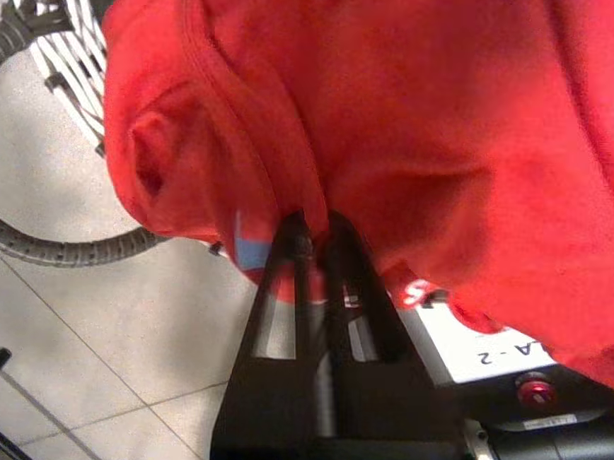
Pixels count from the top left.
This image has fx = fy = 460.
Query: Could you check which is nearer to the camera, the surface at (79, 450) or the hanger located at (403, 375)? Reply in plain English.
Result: No hanger in view, so I can't say.
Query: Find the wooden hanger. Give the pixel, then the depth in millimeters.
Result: The camera can't see the wooden hanger from here.
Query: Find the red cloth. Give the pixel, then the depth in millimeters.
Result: (420, 124), 133 mm
